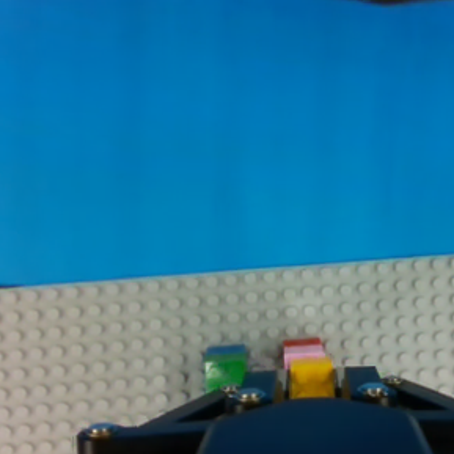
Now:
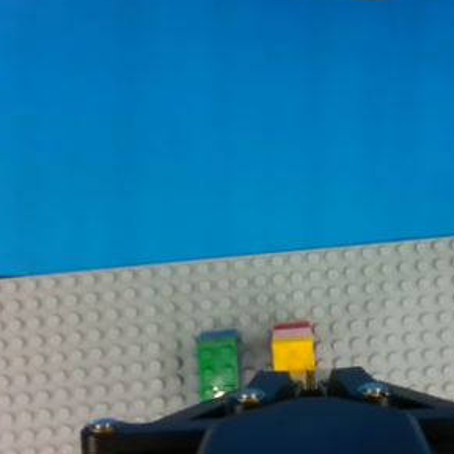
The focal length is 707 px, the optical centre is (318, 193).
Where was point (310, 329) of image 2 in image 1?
[321, 346]
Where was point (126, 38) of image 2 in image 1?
[131, 40]
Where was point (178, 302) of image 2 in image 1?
[185, 316]
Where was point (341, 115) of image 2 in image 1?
[355, 124]
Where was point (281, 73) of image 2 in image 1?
[294, 79]
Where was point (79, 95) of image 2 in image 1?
[81, 99]
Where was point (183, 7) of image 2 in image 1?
[191, 8]
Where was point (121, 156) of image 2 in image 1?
[125, 164]
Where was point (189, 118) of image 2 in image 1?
[196, 125]
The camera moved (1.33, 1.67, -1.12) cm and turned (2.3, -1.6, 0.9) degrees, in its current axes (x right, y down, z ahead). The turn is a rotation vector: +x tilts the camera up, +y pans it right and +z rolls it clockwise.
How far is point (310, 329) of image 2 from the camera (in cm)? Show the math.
Match in image 1: (321, 346)
Lens distortion: small
With the camera's turn undone = (321, 346) rotated by (-2.3, 1.6, -0.9) degrees = (344, 376)
Shift in y = 376 - 329 = 47 px
Pixels from centre = 376 - 193 = 183 px
Depth = (focal length × move down - pixels from centre × move ahead) / shift = (707 × 1.67 - 183 × (-1.12)) / 47 = (1180.69 - (-204.96)) / 47 = 1385.65 / 47 = 29.5 cm
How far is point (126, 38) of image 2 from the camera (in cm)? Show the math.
Match in image 1: (131, 40)
Lens distortion: small
With the camera's turn undone = (131, 40) rotated by (-2.3, 1.6, -0.9) degrees = (151, 73)
Shift in y = 73 - 38 = 35 px
Pixels from centre = 73 - 193 = -120 px
Depth = (focal length × move down - pixels from centre × move ahead) / shift = (707 × 1.67 - (-120) × (-1.12)) / 35 = (1180.69 - 134.4) / 35 = 1046.29 / 35 = 29.9 cm
